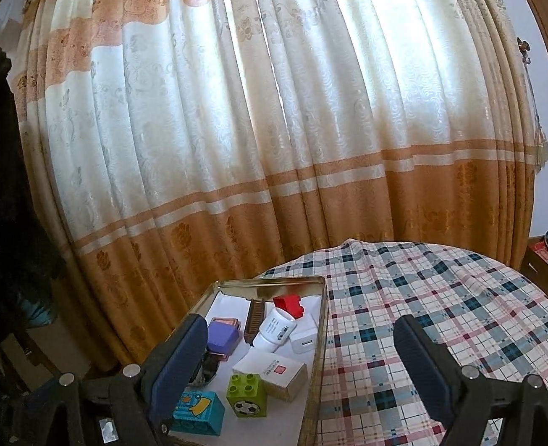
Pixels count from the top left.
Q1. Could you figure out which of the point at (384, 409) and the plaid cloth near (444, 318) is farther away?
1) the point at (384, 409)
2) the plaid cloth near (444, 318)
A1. 2

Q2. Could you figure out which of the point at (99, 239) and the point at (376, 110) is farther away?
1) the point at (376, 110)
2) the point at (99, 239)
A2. 2

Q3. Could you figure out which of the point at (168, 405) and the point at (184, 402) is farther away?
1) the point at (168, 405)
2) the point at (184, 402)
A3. 2

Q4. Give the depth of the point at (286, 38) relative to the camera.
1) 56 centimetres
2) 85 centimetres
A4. 1

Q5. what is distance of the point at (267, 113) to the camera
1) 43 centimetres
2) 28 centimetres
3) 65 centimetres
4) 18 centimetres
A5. 3

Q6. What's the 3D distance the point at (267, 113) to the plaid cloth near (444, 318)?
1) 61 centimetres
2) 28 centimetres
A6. 1

